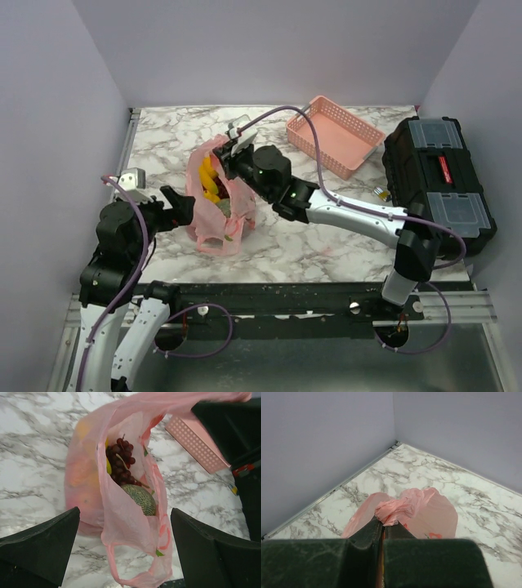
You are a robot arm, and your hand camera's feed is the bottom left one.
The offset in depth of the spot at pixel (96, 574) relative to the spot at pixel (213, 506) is -0.225 meters.
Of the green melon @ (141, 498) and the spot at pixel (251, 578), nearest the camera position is the spot at pixel (251, 578).
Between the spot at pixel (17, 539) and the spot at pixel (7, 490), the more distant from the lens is the spot at pixel (7, 490).
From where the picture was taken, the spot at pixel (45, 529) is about 0.092 meters away.
